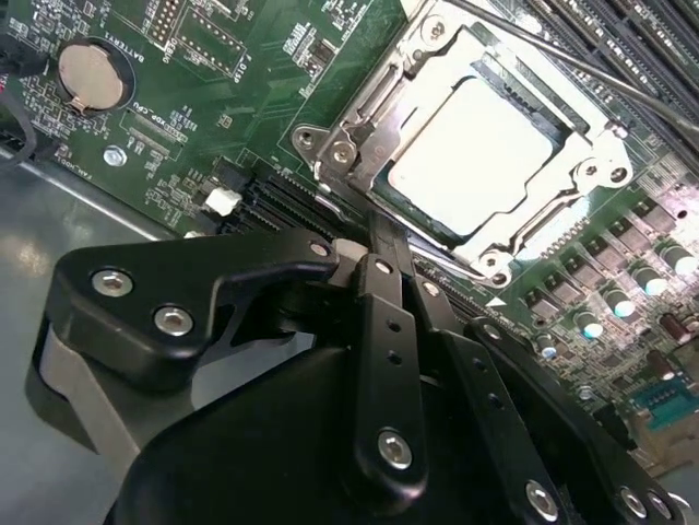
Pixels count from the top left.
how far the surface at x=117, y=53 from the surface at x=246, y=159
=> 5.1 centimeters.
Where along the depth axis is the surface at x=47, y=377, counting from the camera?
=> 7.5 centimeters.
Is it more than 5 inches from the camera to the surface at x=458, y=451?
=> No.
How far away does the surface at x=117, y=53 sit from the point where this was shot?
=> 13.6 centimeters.
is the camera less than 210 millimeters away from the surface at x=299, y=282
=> Yes.
